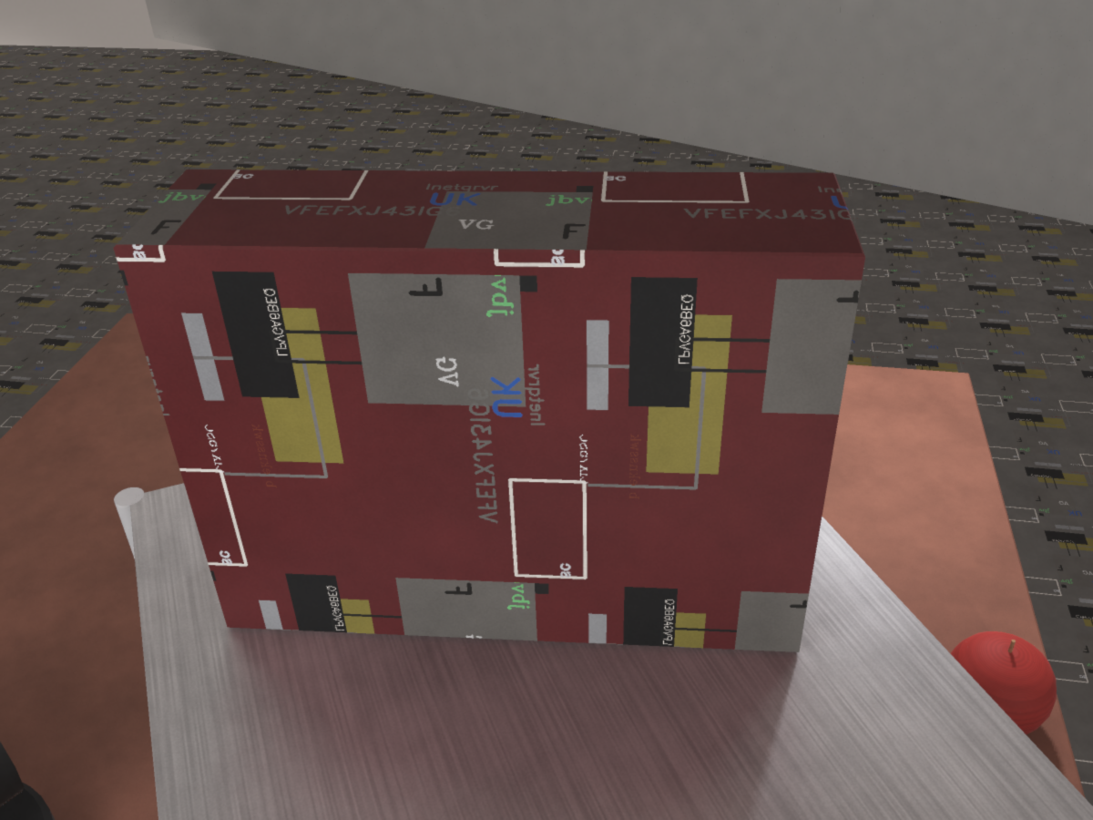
The breadth of the box seen at [503, 396] is about 0.231 meters.
The box seen at [503, 396] is at a depth of 0.345 meters.
